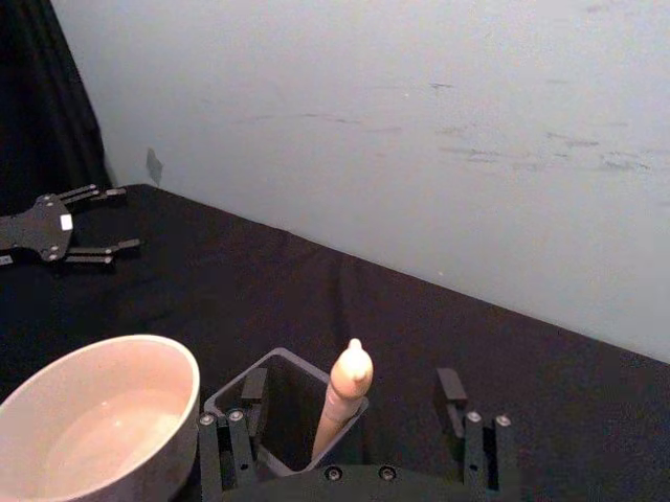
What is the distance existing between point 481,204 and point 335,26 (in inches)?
9.44

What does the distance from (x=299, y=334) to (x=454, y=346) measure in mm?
151

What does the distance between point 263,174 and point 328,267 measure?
0.19 meters

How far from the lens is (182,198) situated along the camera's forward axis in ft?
2.52

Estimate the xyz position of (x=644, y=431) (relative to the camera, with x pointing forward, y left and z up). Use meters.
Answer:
(0.300, -0.228, -0.132)

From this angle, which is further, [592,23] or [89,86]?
[89,86]

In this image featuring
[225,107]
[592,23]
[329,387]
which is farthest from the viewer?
[225,107]

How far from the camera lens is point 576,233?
36.4 centimetres

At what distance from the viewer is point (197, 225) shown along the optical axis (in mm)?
664

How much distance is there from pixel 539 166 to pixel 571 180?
0.091 feet

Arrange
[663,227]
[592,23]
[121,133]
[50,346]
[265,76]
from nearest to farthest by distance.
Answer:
[592,23] < [663,227] < [50,346] < [265,76] < [121,133]

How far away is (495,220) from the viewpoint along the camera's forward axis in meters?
0.41

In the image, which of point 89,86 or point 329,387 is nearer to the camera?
point 329,387

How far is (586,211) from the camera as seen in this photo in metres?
0.35

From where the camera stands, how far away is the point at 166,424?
316 mm

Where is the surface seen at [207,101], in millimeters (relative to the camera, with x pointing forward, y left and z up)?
(623, 189, 227)

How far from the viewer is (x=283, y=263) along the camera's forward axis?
54.1 centimetres

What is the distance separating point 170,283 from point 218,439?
16.86 inches

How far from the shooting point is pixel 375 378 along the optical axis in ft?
1.18

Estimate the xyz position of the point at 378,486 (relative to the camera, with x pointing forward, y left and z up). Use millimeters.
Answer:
(94, -11, -54)

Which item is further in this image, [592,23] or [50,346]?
[50,346]

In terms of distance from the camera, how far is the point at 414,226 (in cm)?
47.6

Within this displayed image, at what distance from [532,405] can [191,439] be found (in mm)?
257
